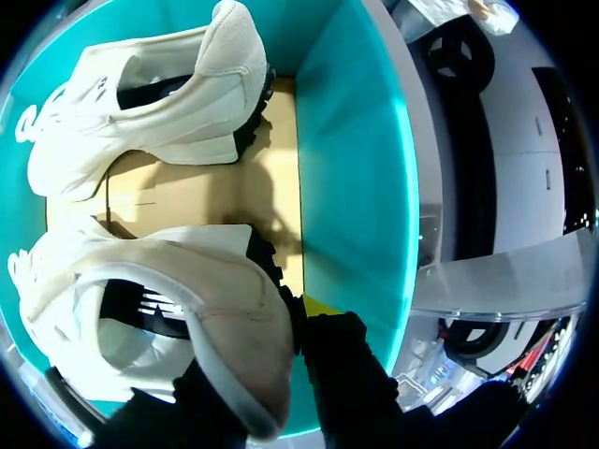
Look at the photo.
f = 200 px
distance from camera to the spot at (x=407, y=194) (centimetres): 7
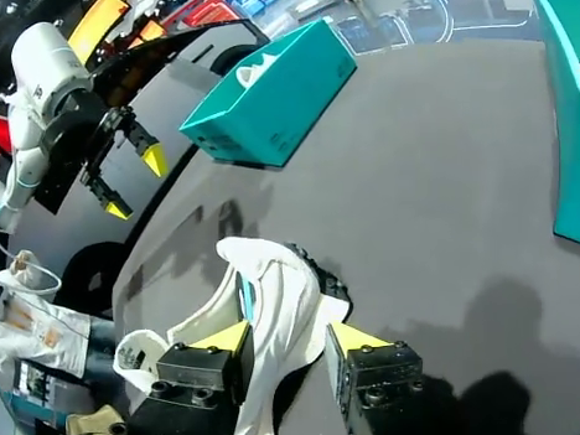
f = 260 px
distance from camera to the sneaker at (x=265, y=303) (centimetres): 19
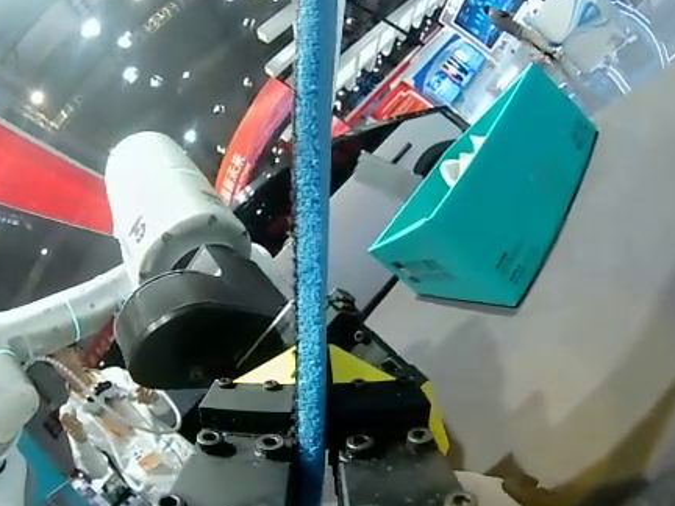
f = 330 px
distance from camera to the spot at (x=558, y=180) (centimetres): 33
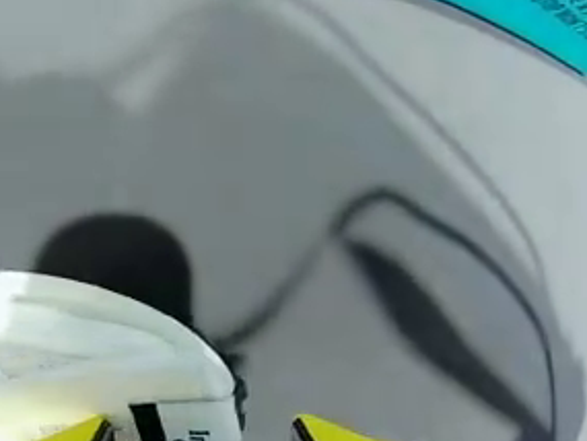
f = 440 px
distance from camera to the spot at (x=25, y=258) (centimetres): 16
